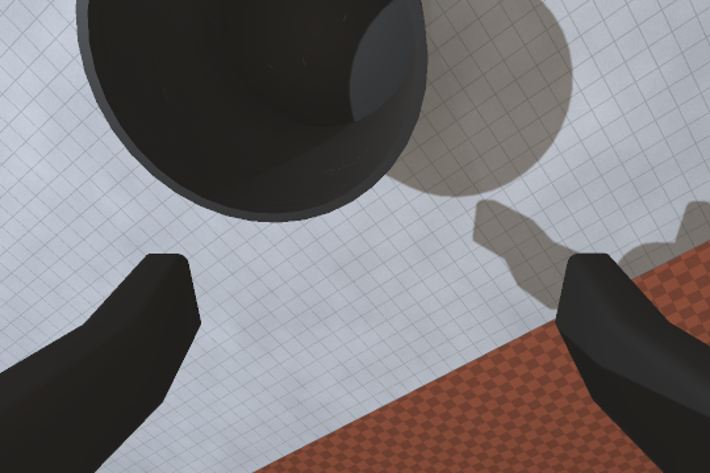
Q1. Is point column 467, row 99 less than 80 millimeters from where the fingers end?
A1. No.

Q2. Estimate the distance between the camera and point column 4, row 266. Tell me briefly.
A2. 290 millimeters or so.

Q3. What two moves in the plane at right angles to the fingers would put the TCP in line with point column 109, row 99? Tell me briefly.
A3. Jog 74 millimeters to the left and 33 millimeters up.

Q4. Should the end effector go left or right so it's aligned with point column 4, row 266? Tell me briefly.
A4. Hmm, left.

